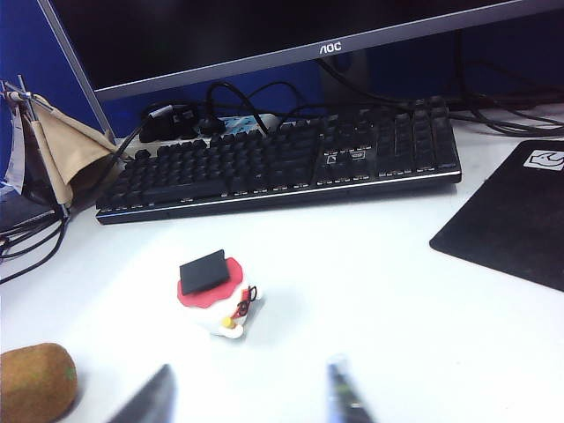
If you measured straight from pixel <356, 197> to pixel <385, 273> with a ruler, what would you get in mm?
122

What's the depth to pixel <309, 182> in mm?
427

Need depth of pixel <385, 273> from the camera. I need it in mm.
325

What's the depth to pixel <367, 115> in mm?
486

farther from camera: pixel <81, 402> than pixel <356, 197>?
no

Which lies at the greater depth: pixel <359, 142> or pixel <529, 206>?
pixel <359, 142>

